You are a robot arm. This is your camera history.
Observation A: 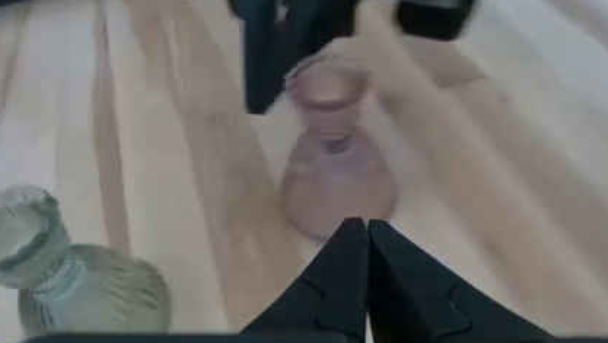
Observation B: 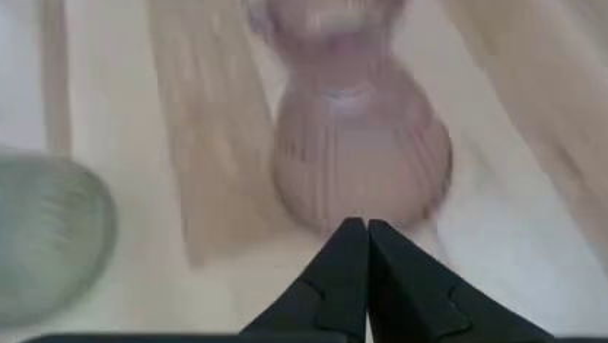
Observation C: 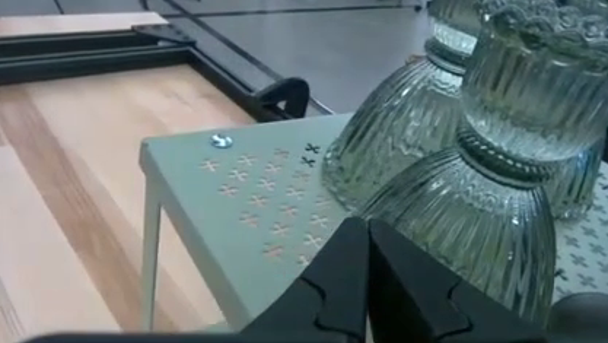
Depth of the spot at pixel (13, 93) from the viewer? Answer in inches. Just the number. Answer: 18.3
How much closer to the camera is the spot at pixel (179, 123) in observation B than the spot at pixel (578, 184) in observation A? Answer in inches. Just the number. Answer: 2.3
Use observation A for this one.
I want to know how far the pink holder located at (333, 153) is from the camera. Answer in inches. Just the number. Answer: 9.9
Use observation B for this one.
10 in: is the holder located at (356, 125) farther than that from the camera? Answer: No
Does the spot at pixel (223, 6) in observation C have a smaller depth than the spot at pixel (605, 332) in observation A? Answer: No
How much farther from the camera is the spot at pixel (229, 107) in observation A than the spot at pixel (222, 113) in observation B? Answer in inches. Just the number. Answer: 5.2
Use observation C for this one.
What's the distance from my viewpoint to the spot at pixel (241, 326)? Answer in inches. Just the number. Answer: 5.2
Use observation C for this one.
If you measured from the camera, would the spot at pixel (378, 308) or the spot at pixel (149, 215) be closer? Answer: spot at pixel (378, 308)
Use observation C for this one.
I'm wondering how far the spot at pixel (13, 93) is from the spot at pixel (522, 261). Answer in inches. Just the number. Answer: 19.2
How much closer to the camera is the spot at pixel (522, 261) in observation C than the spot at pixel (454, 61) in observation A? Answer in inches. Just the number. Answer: 8.4
